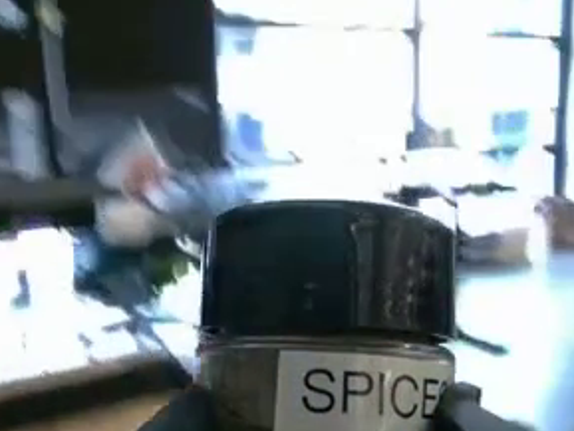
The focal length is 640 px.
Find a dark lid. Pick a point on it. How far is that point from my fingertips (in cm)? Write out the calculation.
Where the fingertips would meet: at (323, 413), depth ≈ 10.9 cm
Dark lid: at (324, 269), depth ≈ 9.4 cm
Ahead = object depth − fingertip depth = 9.4 − 10.9 = -1.5 cm
Right of the fingertips ≈ -0.1 cm
Down from the fingertips ≈ -2.4 cm
Distance = √(ahead² + right² + down²) = √((-1.5)² + (-0.1)² + (-2.4)²) = 2.8 cm
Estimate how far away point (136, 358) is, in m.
0.807
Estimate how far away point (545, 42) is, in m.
3.765
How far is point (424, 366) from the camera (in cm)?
9.6
